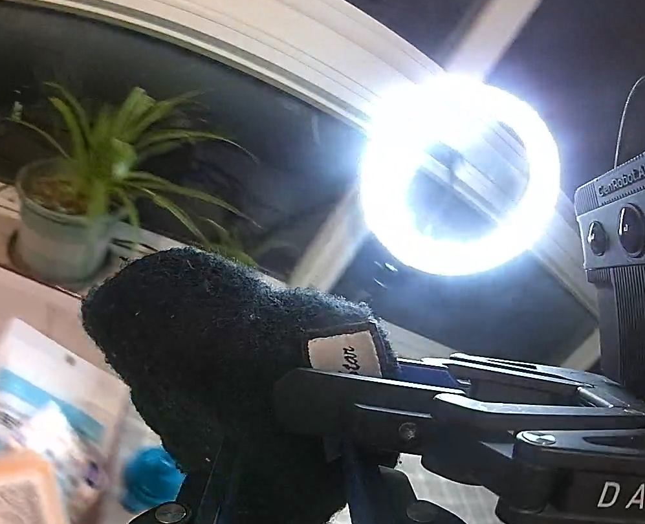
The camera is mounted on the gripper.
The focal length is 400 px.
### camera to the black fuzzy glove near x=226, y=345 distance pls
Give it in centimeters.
about 11 centimeters

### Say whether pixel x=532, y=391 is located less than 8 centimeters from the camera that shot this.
no

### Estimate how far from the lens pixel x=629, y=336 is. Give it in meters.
about 0.11 meters

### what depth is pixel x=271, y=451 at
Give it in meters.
about 0.11 meters

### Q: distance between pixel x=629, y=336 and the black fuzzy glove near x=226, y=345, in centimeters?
about 14 centimeters

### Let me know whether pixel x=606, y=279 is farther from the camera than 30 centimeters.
no

